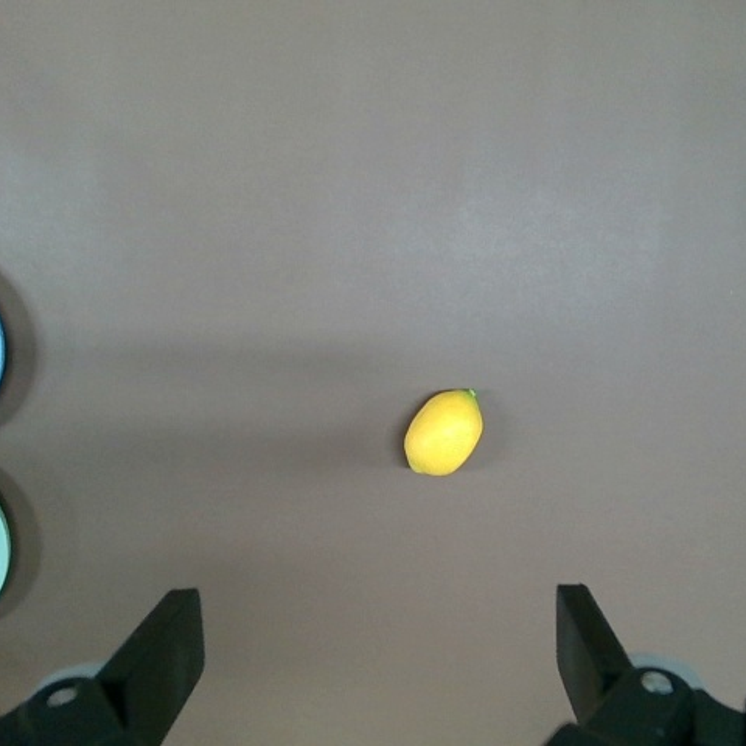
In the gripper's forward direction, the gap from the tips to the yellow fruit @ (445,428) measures 372 millimetres.
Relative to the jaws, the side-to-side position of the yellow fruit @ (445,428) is 36 millimetres to the right.
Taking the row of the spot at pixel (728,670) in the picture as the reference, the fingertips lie above it.
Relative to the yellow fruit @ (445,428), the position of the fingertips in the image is lower.
